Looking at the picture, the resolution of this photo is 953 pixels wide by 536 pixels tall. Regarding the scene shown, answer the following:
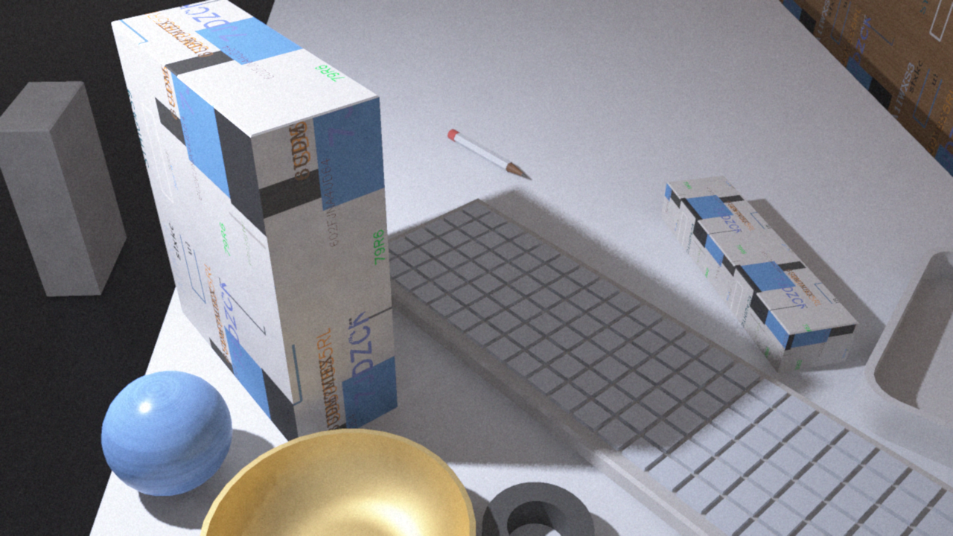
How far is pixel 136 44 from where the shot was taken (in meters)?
0.46

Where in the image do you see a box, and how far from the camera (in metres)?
[758,275], 0.589 metres

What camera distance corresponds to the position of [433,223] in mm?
666

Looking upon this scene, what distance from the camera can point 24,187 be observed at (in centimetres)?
182.9

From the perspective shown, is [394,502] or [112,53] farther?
[112,53]

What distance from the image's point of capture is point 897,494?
1.519 ft

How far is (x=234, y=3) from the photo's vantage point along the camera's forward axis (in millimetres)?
3557

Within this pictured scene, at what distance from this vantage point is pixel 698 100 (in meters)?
0.88

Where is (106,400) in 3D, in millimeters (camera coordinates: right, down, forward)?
(-743, 267, 1743)

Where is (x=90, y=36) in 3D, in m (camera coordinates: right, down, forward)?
(-1.451, -0.872, 3.259)

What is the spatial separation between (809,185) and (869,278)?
13.2 centimetres

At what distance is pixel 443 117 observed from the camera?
845 millimetres

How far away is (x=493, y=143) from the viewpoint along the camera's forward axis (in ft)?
2.64

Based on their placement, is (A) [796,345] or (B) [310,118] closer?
(B) [310,118]

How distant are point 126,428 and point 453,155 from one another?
0.42 metres

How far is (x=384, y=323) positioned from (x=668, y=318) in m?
0.20

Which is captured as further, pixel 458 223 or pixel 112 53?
pixel 112 53

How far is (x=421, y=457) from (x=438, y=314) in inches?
5.50
